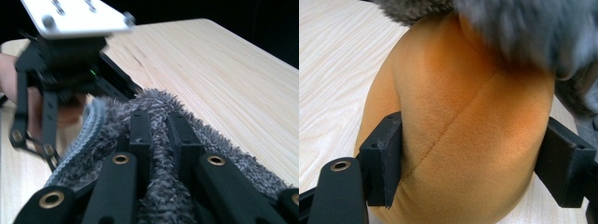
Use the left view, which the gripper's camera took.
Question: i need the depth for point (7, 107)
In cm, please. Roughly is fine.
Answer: 30 centimeters

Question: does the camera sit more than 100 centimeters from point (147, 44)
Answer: No

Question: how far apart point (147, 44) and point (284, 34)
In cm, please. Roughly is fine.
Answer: 129 centimeters

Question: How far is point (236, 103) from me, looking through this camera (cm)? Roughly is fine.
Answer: 37 centimeters

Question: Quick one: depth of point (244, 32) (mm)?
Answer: 1453 millimeters

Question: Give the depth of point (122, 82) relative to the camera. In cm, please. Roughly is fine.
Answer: 19 centimeters

